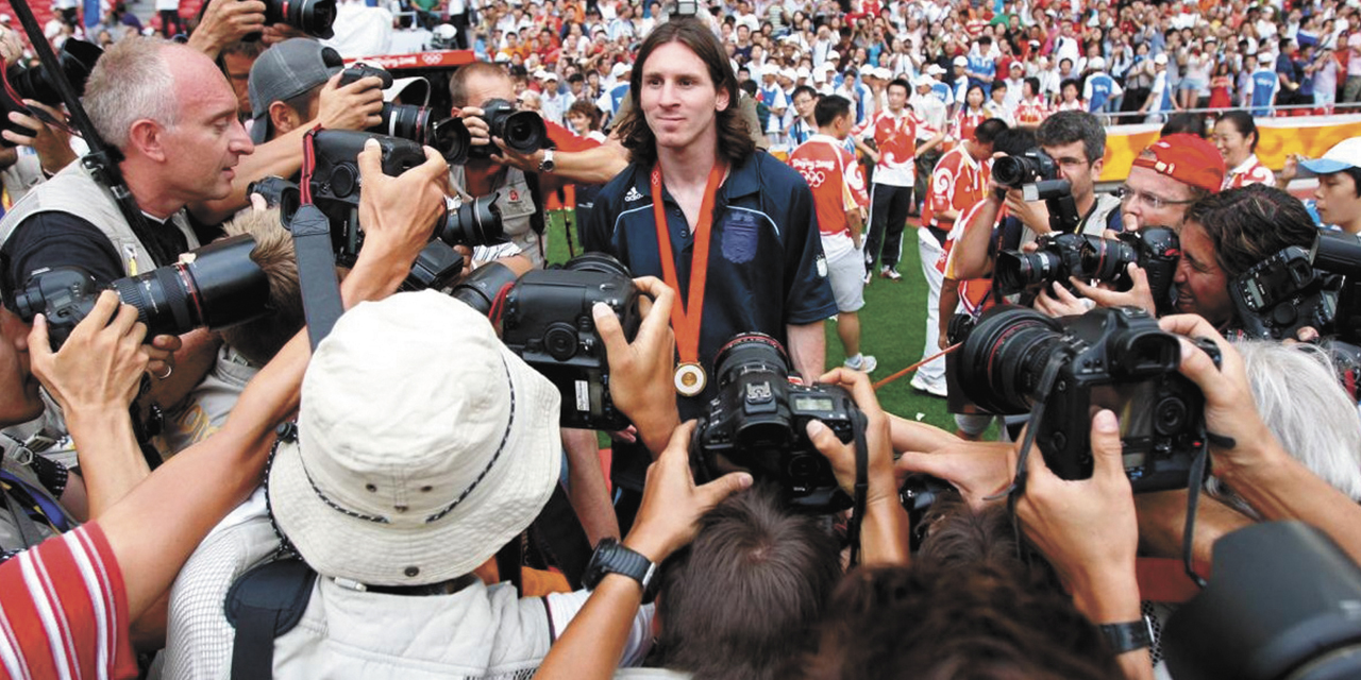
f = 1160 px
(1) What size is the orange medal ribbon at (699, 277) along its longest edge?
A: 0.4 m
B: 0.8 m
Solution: A
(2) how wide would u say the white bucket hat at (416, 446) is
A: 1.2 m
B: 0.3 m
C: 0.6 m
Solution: B
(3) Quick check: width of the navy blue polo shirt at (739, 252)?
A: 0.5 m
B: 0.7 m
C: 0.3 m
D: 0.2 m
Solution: A
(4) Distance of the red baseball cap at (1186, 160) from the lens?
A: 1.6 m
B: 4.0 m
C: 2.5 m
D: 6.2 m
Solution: C
